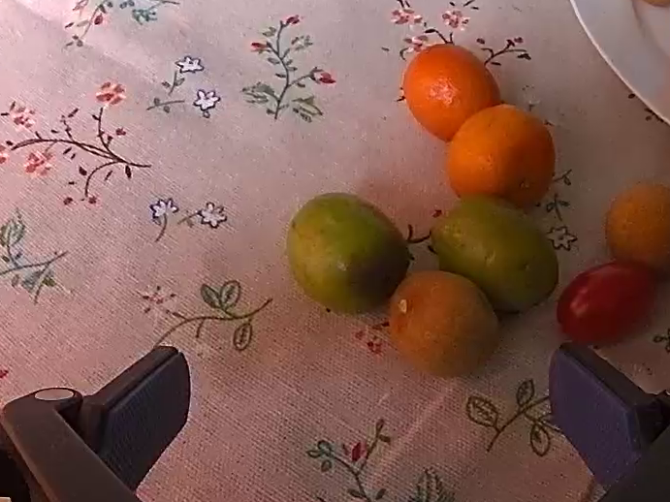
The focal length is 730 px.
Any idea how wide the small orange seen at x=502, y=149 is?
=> 0.03m
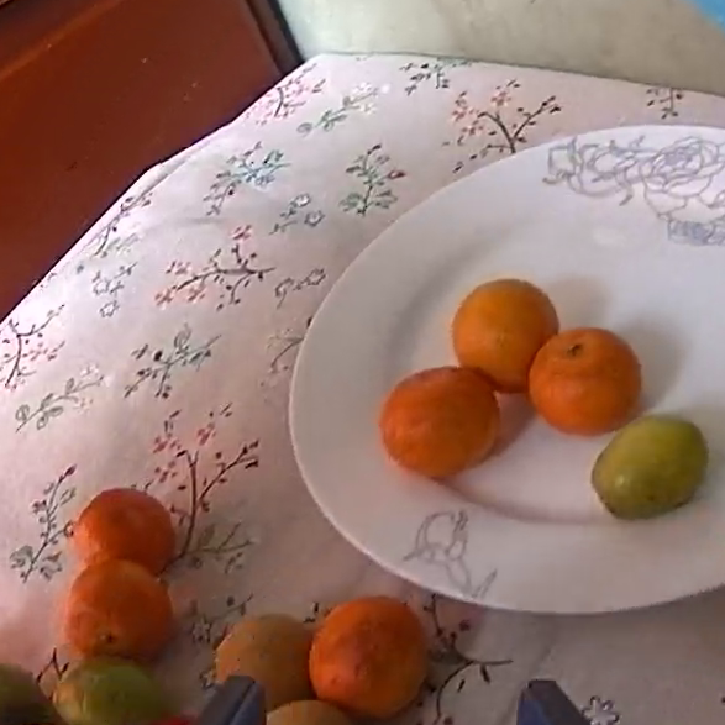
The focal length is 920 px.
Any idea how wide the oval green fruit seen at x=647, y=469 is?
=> 0.03m
